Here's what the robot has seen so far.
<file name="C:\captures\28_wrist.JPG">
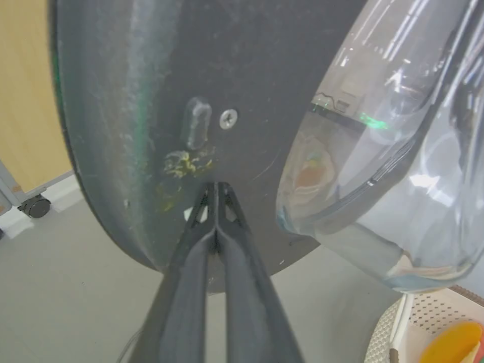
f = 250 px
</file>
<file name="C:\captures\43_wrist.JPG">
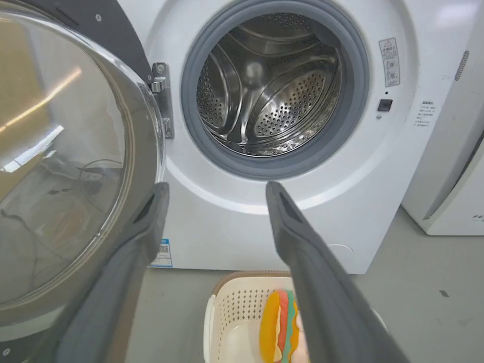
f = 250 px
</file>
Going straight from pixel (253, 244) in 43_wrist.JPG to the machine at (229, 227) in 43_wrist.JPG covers 8.1 cm.
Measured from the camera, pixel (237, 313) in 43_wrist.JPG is 57.1 cm away.
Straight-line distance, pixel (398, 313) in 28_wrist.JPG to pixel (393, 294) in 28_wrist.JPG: 18.0 cm.
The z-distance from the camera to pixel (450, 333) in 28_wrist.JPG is 47.7 cm.
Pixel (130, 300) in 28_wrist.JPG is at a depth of 53.4 cm.
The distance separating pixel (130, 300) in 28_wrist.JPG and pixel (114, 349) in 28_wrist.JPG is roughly 9.6 cm.
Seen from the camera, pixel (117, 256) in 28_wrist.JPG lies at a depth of 59.8 cm.
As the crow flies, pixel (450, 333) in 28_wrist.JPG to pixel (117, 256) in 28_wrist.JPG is 72.7 cm.
